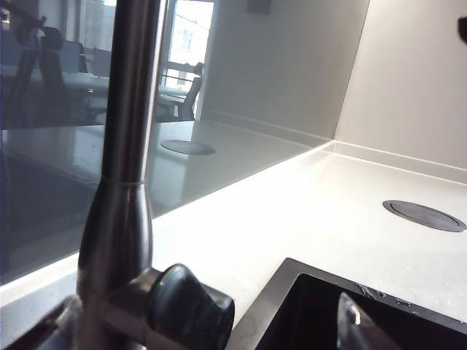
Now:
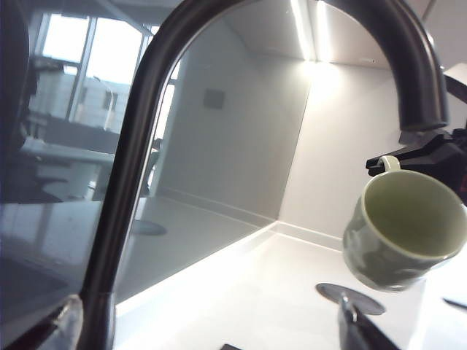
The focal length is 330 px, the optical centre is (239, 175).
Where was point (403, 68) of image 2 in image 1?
out of view
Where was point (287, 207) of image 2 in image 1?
[344, 125]
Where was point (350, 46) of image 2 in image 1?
out of view
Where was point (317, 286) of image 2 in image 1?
[384, 203]
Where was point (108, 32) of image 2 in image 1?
out of view
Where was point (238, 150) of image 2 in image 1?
[289, 50]
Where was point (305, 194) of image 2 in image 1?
[366, 109]
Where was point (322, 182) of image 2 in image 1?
[386, 93]
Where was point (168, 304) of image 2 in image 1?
[220, 219]
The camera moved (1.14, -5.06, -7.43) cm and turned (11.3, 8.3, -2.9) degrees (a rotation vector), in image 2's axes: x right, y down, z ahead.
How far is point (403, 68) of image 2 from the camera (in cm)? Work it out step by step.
In image 1: out of view, so can't triangulate
Estimated depth ≈ 18.2 cm
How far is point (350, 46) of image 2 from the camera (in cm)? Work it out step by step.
In image 1: out of view, so can't triangulate
Estimated depth ≈ 109.2 cm
